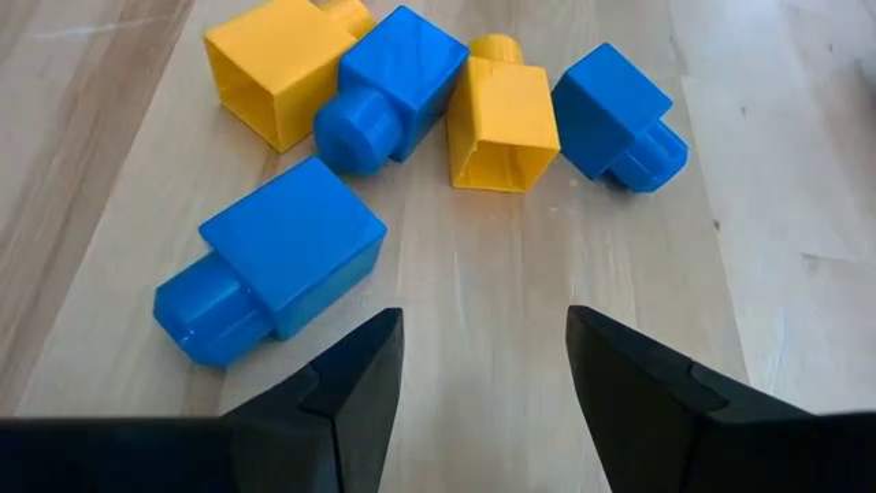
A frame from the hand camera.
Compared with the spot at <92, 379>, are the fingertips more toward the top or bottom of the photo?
top
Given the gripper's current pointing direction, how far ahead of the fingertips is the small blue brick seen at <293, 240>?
1.3 cm
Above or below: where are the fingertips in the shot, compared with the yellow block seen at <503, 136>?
below
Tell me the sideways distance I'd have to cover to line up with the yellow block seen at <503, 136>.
1.0 cm to the right
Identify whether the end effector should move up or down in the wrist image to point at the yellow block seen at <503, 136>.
up
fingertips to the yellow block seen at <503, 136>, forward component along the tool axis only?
5.5 cm
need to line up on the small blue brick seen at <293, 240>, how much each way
4.9 cm to the left and 1.7 cm up
